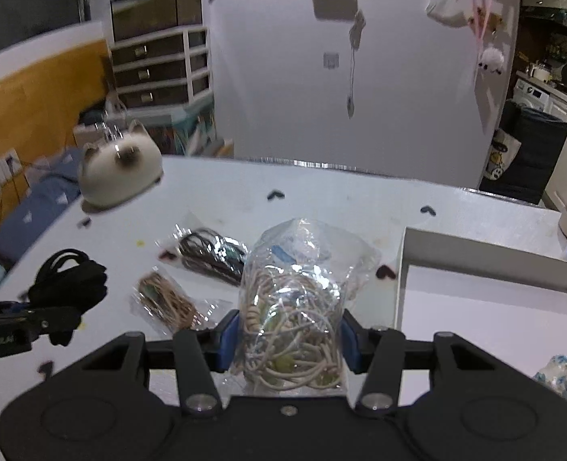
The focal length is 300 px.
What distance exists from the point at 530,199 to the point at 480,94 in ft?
2.023

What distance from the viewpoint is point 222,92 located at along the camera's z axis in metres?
1.144

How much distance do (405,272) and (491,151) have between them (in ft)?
3.507

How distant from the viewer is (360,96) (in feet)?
3.345

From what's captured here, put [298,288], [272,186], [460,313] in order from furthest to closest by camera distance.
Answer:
[272,186] > [460,313] > [298,288]

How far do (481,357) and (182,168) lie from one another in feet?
2.040

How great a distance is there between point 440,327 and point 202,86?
44.22 inches

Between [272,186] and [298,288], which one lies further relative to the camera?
[272,186]

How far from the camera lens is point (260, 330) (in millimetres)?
126

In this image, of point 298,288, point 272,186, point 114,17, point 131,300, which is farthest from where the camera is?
point 114,17

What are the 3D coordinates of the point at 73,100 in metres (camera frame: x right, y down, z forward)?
(-0.904, -0.567, 0.967)

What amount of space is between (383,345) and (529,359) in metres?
0.330

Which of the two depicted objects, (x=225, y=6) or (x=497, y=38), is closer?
(x=497, y=38)

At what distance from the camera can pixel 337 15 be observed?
0.845 meters

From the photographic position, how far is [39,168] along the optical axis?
2.749ft

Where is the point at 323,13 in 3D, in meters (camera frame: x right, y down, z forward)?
(0.136, -0.768, 0.853)

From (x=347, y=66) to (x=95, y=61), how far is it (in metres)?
1.120

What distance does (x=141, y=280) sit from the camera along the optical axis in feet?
1.146

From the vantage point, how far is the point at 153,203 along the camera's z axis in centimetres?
50.5

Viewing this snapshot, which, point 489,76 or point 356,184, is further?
point 489,76

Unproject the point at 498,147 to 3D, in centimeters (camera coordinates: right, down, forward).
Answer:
(90.9, -36.3, 100.2)

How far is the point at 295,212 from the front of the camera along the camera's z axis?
46.9 centimetres

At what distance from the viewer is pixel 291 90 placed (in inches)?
42.46
